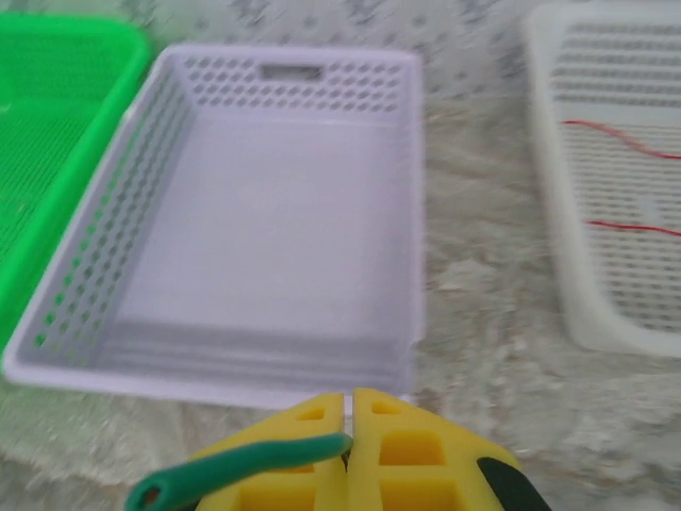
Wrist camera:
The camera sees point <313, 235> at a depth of 387 millimetres.
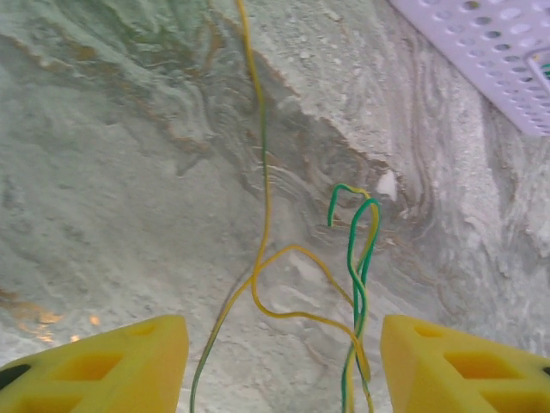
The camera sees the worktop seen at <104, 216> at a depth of 121 millimetres.
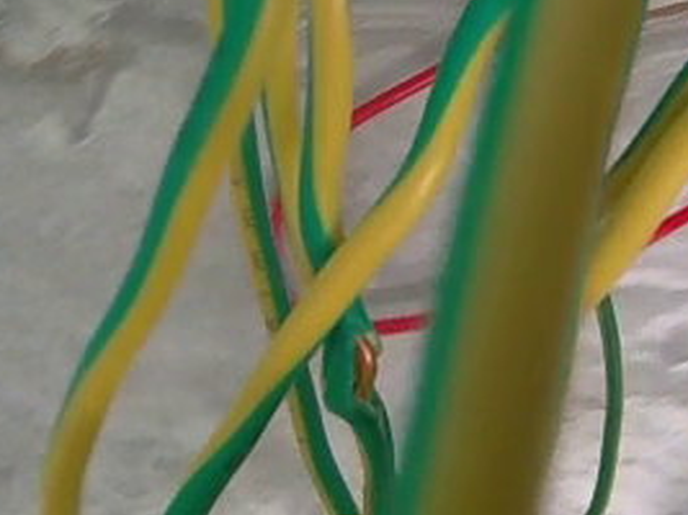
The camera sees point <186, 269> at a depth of 167 millimetres.
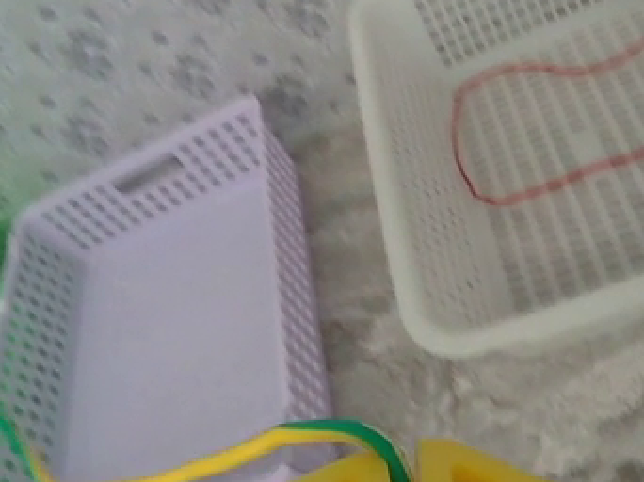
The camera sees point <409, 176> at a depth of 480 millimetres.
